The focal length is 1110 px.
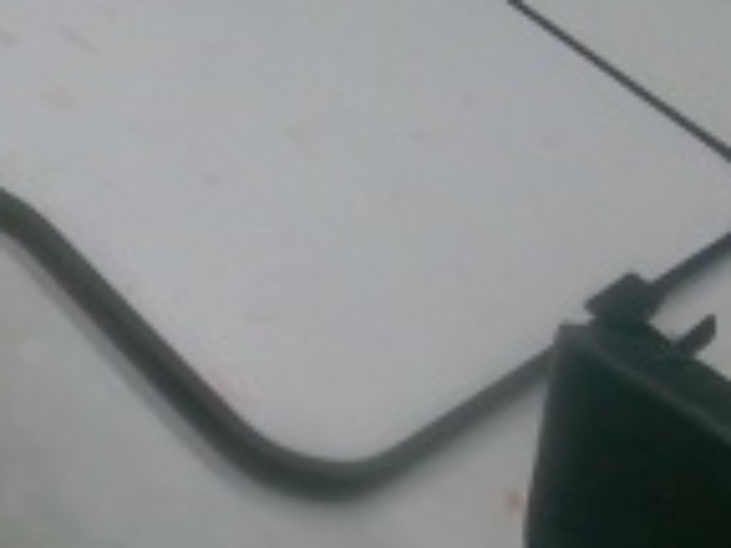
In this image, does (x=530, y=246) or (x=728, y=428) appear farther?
(x=530, y=246)

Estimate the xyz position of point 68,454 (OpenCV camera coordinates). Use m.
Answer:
(-0.041, 0.025, 0.148)

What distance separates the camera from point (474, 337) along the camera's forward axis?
192 mm

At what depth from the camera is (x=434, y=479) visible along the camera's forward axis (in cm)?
17.1

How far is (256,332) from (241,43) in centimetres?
8.3

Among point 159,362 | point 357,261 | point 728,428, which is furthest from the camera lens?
point 357,261

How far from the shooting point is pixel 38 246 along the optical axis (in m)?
0.17

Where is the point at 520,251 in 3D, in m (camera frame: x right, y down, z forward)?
(0.027, -0.004, 0.215)

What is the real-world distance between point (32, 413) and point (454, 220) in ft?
0.31

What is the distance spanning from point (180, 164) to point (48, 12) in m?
0.05

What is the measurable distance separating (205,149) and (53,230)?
0.04 m

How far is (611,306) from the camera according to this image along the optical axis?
0.689 ft

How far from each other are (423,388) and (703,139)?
0.12 m

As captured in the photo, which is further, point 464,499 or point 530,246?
point 530,246

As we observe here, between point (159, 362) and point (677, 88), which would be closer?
point (159, 362)

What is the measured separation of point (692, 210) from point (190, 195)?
11.1 cm

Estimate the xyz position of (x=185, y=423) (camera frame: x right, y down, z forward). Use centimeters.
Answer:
(-2.7, 2.2, 16.0)

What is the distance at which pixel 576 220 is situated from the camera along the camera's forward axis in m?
0.23

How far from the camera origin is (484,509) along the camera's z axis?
17.1 centimetres

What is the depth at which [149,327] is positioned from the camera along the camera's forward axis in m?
0.17

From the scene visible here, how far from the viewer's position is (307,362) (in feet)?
0.56

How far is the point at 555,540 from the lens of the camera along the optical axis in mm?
105

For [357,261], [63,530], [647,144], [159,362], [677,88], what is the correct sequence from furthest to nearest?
1. [677,88]
2. [647,144]
3. [357,261]
4. [159,362]
5. [63,530]
